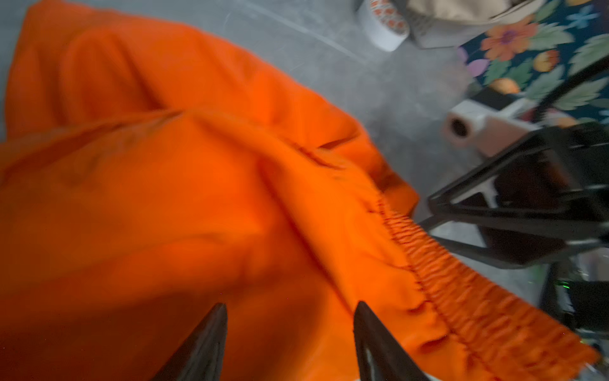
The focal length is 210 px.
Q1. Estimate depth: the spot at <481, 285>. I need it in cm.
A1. 14 centimeters

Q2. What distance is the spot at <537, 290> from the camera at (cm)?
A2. 32 centimeters

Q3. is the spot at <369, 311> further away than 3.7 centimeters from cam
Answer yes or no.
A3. Yes

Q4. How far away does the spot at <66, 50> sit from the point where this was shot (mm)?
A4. 126 millimeters

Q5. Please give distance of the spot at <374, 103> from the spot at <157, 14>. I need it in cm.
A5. 27 centimeters

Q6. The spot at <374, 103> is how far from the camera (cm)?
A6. 30 centimeters

